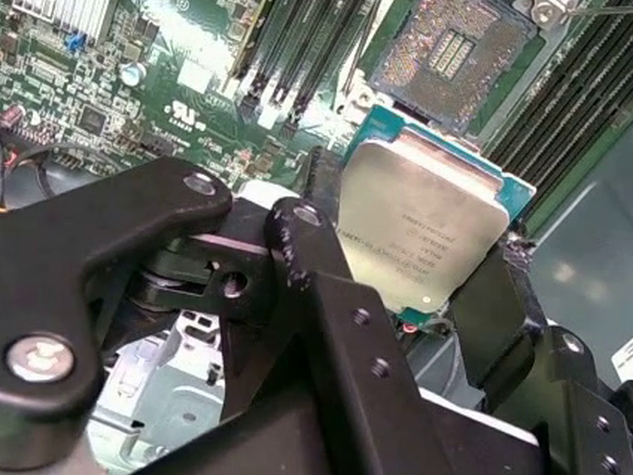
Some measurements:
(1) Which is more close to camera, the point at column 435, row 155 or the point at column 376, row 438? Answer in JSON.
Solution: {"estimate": "point at column 376, row 438"}
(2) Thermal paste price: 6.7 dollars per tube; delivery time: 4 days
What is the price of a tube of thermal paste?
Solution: 6.7 dollars
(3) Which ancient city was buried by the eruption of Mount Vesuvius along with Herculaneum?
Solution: Pompeii was buried along with Herculaneum in AD 79.
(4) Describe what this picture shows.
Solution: A black robotic gripper is holding a computer processor above a green circuit board with an open socket and memory slots.
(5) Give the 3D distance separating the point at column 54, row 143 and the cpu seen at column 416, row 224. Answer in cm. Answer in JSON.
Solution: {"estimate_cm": 22.5}
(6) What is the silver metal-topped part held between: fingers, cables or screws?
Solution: Fingers
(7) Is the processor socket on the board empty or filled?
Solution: Empty
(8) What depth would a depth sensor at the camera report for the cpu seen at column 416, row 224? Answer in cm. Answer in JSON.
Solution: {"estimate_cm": 14.4}
